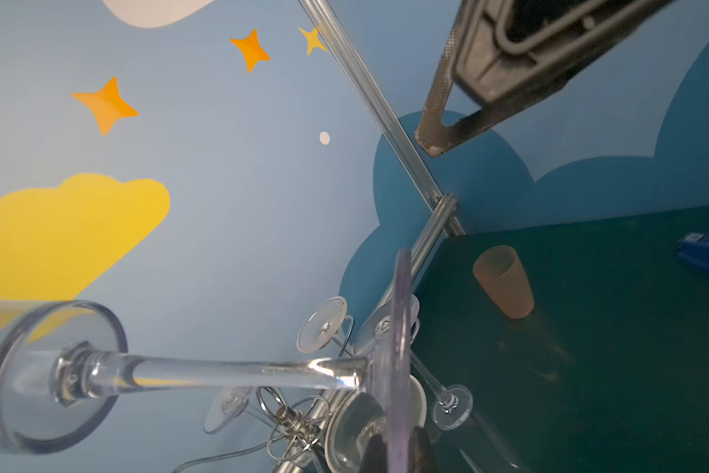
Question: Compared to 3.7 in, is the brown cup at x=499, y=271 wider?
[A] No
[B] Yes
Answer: A

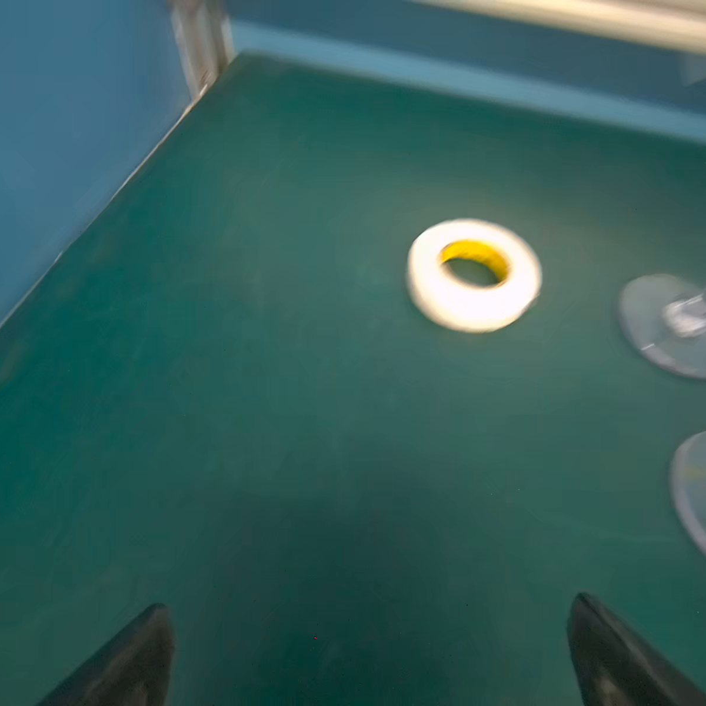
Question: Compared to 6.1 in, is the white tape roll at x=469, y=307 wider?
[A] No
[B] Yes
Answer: A

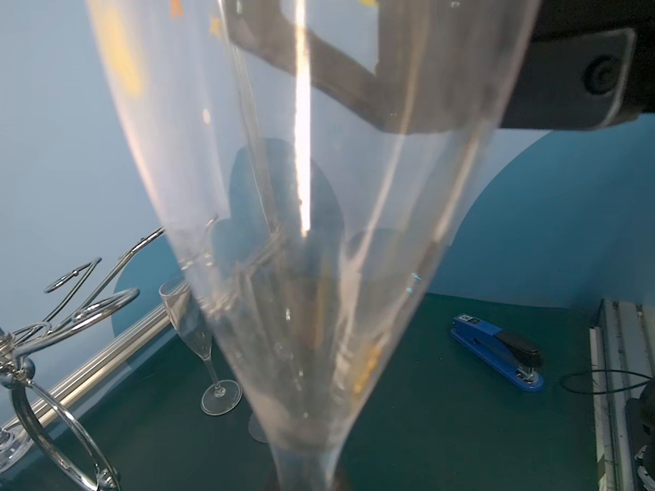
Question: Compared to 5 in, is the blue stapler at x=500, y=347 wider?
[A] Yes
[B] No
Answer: B

